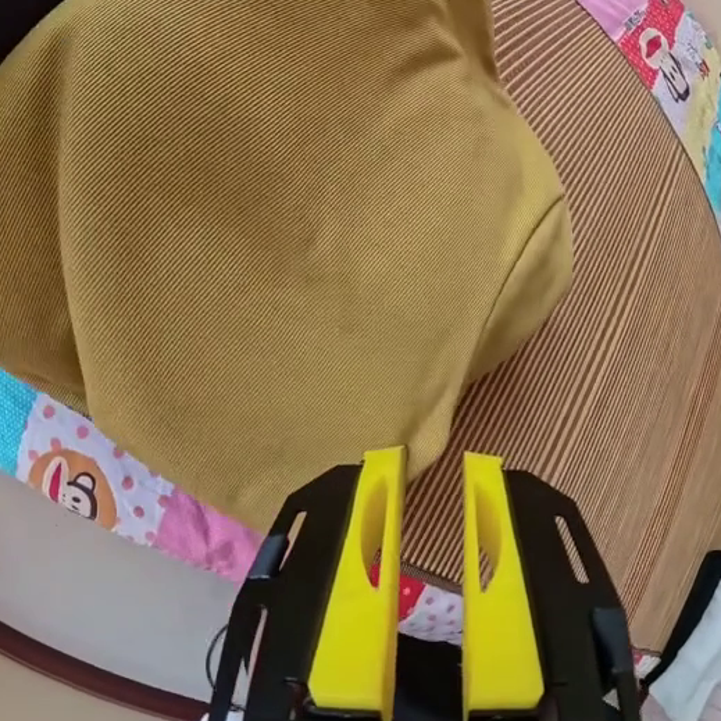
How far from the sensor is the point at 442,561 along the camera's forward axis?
30.3 cm

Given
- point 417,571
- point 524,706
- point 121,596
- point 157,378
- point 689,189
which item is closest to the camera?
point 524,706

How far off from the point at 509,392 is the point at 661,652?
751 mm

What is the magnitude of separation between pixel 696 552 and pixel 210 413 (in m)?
0.871

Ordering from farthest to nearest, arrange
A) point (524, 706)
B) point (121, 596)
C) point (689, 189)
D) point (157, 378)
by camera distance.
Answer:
point (121, 596), point (689, 189), point (157, 378), point (524, 706)

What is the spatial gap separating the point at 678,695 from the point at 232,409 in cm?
104.4

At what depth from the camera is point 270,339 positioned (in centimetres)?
15.6

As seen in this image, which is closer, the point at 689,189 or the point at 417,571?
the point at 417,571

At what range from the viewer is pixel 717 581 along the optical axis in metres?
0.495

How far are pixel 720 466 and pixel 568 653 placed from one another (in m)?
0.835

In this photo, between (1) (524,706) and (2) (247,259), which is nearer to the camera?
(1) (524,706)

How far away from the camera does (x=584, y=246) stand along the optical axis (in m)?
0.373

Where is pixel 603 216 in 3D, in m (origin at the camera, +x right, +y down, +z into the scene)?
(0.262, -0.180, 0.384)

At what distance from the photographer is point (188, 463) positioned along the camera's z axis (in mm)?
153

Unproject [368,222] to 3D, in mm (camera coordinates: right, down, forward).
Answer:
(2, -58, 165)

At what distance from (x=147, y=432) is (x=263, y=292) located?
0.070 meters

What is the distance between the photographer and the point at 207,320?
0.148m

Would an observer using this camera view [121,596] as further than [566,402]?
Yes

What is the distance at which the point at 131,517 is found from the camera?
246 mm

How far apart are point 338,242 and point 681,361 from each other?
0.560 m

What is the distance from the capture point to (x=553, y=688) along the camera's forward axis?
4.5cm

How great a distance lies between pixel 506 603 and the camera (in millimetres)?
63

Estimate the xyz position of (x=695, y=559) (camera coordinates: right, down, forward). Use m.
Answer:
(0.662, 0.360, 0.514)
